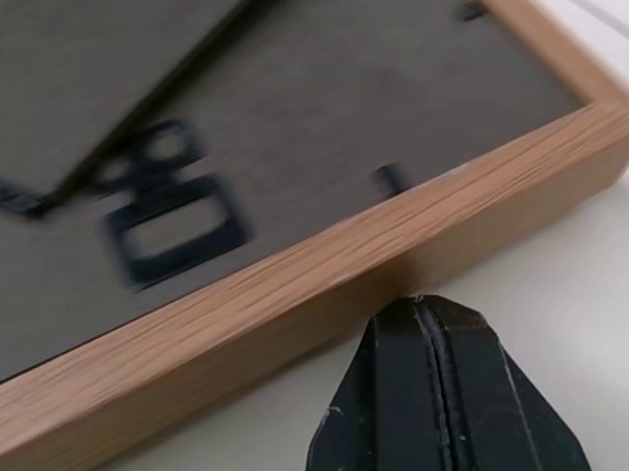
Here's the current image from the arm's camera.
[request] Would the surface at (480, 213) be farther from the viewpoint than the surface at (377, 358)?
[reply] Yes
[request] How far away from the viewer does the surface at (510, 51) sit?
[reply] 4.8 inches
[request] From where this photo was taken, how far away is the surface at (69, 312)?
[reply] 3.5 inches
